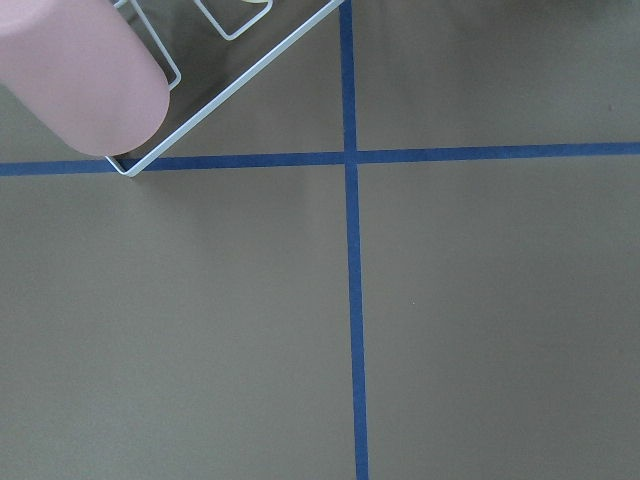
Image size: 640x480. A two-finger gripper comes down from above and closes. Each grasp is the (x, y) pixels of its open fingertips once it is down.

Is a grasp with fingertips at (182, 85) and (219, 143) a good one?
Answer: Yes

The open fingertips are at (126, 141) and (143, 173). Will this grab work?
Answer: No

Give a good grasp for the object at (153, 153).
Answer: [[191, 99], [211, 129]]

